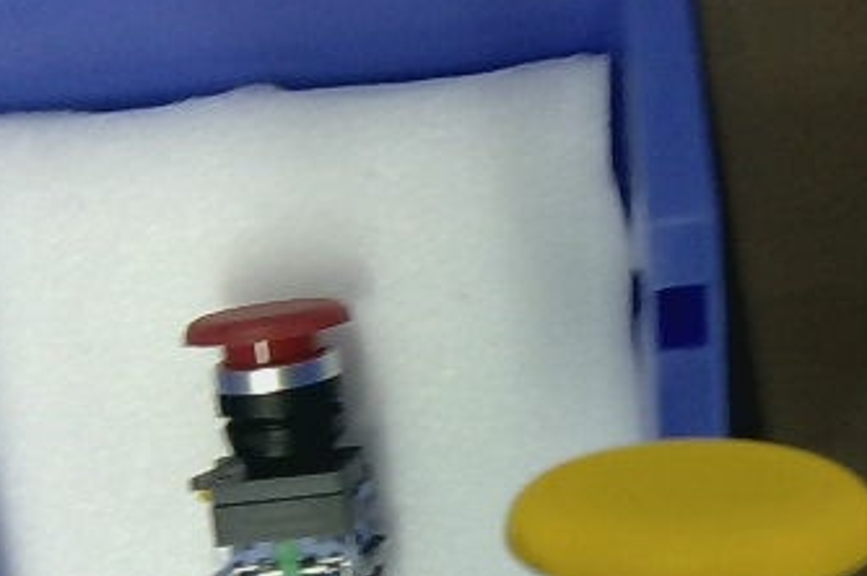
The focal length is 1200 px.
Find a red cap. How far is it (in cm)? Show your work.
Position in the image: (276, 333)
Edges: (188, 343), (335, 326)
Span in the image = sqrt((335 - 188)^2 + (343 - 326)^2) = 148 px
Actual span: about 3.3 cm
Distance = focal length * actual span / span in the image = 1200 * 3.3 / 148 = 26.8 cm
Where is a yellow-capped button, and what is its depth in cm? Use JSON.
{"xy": [702, 533], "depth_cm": 13.3}
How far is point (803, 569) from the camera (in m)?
0.133
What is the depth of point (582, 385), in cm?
30.4
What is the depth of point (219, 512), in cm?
28.0
